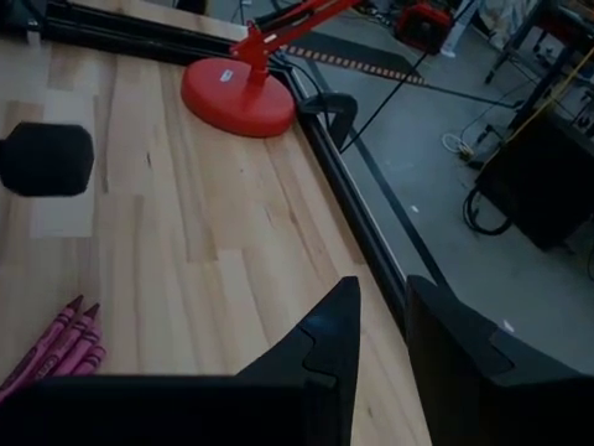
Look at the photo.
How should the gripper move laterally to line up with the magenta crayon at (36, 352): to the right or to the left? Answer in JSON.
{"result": "left"}
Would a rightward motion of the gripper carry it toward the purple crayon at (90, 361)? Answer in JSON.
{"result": false}
